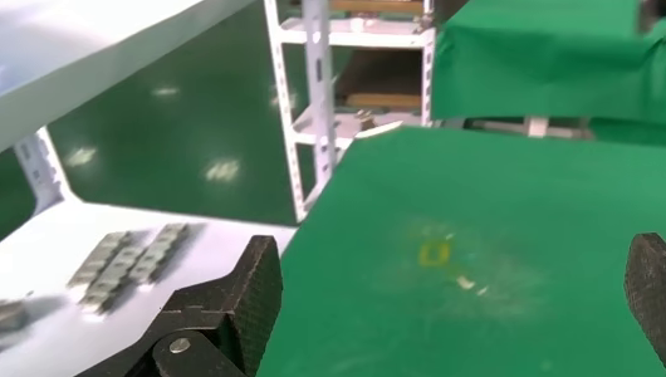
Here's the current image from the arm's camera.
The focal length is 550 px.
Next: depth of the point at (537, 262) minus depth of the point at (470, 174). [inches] -5.6 in, approximately.
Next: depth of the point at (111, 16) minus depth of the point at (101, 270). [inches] -12.3 in, approximately.
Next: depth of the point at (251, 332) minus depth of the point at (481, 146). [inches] -23.8 in, approximately.
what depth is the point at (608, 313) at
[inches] The point at (608, 313) sits about 18.8 in away.
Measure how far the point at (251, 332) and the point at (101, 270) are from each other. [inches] Roughly 25.8 in.
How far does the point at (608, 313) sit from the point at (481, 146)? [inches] I'd say 12.5 in.
